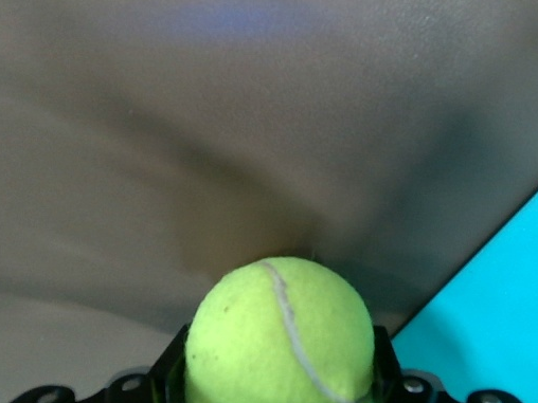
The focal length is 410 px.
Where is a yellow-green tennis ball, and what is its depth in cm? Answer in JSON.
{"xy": [280, 348], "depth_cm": 11.5}
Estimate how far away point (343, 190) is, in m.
0.15
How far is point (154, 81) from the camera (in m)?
0.11
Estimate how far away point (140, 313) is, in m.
0.16
